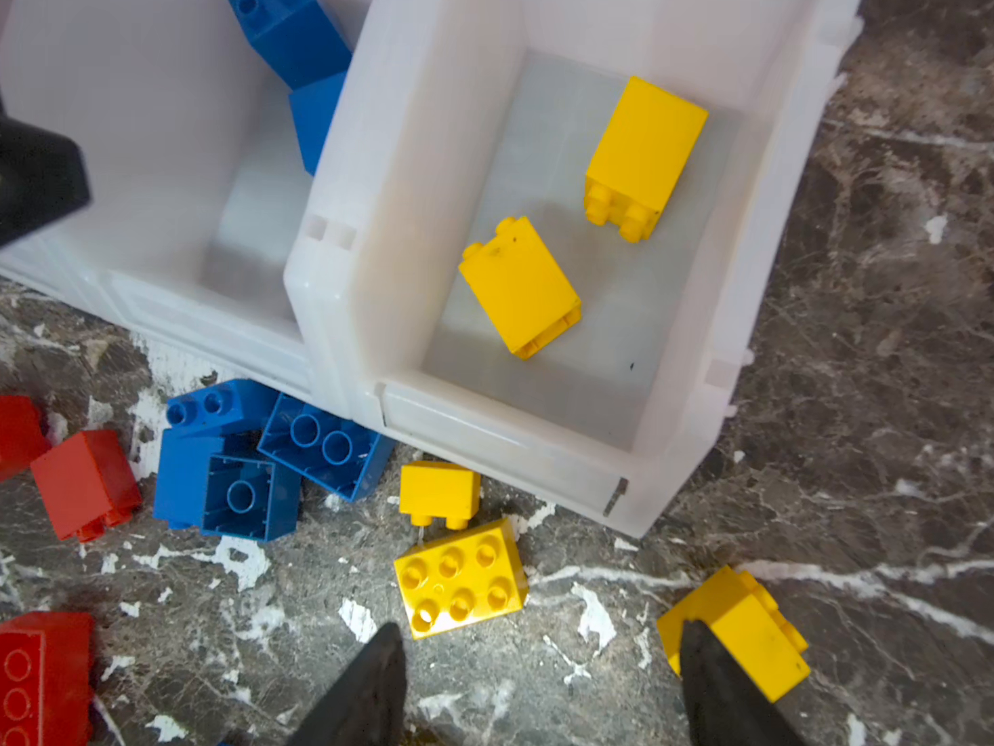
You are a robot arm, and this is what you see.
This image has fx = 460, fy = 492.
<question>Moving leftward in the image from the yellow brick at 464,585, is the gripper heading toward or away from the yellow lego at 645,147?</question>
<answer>away from</answer>
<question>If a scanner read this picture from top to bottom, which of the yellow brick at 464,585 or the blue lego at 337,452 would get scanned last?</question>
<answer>the yellow brick</answer>
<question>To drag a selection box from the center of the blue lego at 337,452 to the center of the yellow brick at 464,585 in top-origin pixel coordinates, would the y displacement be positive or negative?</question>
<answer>positive</answer>
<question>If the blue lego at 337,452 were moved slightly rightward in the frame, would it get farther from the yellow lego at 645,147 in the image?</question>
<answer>no</answer>
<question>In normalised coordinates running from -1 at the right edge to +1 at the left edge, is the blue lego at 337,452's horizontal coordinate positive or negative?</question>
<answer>positive</answer>
